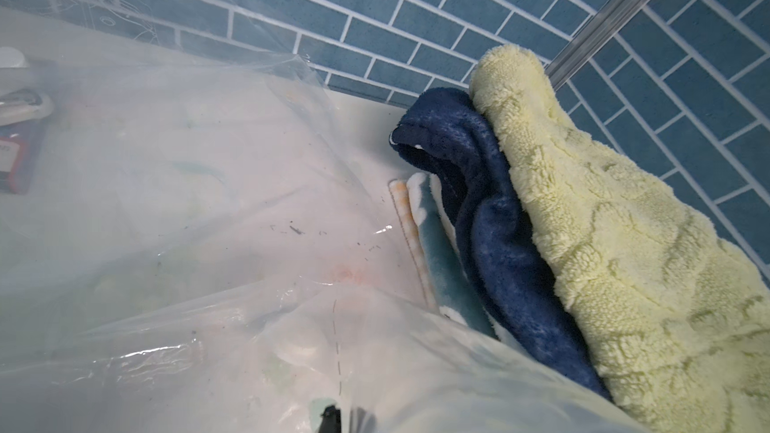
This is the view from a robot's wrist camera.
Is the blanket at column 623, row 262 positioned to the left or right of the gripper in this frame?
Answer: right
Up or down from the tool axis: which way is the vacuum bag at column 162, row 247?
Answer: down
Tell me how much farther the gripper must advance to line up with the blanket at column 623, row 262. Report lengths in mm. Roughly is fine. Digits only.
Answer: 108
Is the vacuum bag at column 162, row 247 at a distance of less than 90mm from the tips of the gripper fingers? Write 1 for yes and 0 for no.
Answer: 0
